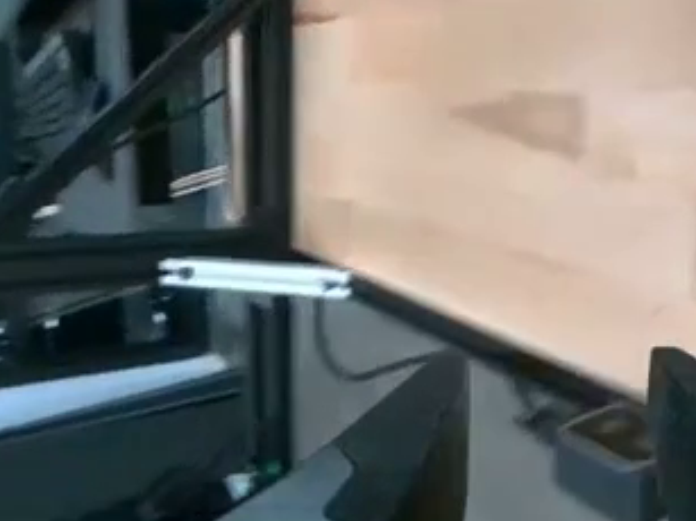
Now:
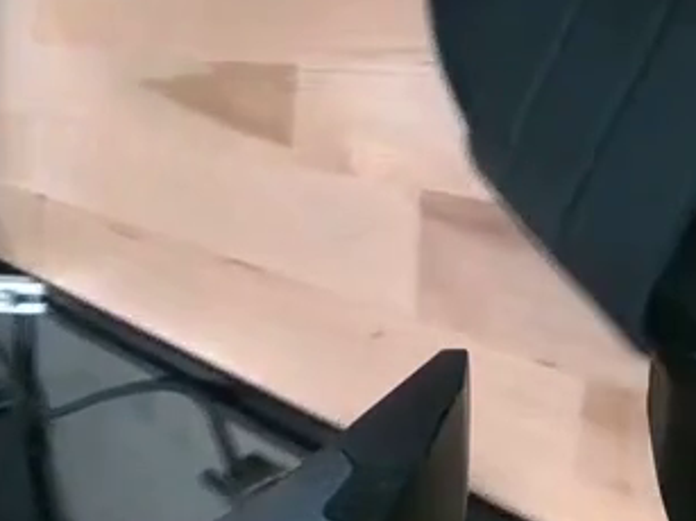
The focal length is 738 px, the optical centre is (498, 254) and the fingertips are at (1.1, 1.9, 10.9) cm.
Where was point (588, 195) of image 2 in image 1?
out of view
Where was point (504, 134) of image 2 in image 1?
out of view
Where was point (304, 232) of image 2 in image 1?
[590, 228]
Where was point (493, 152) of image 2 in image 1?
out of view
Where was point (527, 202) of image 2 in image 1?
out of view
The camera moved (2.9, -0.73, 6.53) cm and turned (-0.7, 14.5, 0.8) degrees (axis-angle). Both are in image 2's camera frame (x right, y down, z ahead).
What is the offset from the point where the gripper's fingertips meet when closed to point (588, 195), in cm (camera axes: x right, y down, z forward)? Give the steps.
Same point in image 1: out of view, so can't triangulate
Depth by eye: about 13.5 cm
Right of the camera = (x - centre x) * depth / focal length = (588 - 498) * 13.5 / 738 = 1.6 cm
Down from the camera = (y - centre y) * depth / focal length = (195 - 254) * 13.5 / 738 = -1.1 cm
From the fingertips = (right, down, depth) - fingertips = (1.6, -1.1, 13.5) - (1.1, 1.9, 10.9) = (0.5, -3.0, 2.6) cm
Between the fingers? no
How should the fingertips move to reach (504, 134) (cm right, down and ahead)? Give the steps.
Same point in image 1: out of view, so can't triangulate
Depth by eye: about 15.6 cm
Right of the camera = (x - centre x) * depth / focal length = (504 - 498) * 15.6 / 738 = 0.1 cm
Down from the camera = (y - centre y) * depth / focal length = (134 - 254) * 15.6 / 738 = -2.5 cm
From the fingertips = (right, down, depth) - fingertips = (0.1, -2.5, 15.6) - (1.1, 1.9, 10.9) = (-1.0, -4.4, 4.7) cm
Between the fingers? no
